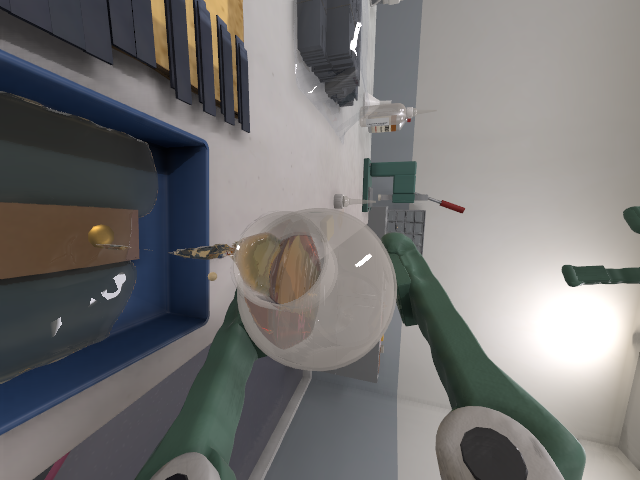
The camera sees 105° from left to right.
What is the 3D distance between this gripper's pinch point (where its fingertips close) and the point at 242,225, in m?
0.112

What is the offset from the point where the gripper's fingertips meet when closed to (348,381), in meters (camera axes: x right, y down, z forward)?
(0.297, 1.473, 2.455)

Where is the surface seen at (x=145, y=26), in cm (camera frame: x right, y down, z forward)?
(-8.2, -10.0, 11.5)

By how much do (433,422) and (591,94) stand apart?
9.280 feet

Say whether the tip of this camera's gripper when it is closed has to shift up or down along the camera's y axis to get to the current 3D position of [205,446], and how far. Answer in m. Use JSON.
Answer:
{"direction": "down", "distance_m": 0.034}

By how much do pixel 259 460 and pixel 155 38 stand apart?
247.7 centimetres

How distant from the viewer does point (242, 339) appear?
99 millimetres

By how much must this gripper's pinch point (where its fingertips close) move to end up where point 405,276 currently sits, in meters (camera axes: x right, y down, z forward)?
(0.030, -0.005, -0.038)

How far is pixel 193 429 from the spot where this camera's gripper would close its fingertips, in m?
0.084

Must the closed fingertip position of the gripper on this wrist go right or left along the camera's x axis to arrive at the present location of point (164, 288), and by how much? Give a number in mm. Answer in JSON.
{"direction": "left", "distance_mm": 92}

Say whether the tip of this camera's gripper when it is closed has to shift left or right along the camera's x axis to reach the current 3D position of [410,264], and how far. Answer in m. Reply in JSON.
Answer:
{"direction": "right", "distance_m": 0.034}

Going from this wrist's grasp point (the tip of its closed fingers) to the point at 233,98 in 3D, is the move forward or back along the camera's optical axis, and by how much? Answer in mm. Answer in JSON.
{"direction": "forward", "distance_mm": 42}

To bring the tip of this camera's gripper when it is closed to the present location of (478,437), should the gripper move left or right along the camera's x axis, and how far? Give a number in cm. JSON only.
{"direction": "right", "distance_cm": 2.5}

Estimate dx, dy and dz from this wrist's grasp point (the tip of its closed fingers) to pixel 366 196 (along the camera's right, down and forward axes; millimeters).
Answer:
(182, -193, 844)

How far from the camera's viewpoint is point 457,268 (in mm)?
2129

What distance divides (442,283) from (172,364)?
2.368 m

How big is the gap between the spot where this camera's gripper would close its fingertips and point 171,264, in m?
0.089

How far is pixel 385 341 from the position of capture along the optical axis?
7.906ft

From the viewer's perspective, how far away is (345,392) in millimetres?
2519

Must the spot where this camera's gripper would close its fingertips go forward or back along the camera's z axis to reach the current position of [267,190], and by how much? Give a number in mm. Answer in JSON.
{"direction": "forward", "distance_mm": 118}
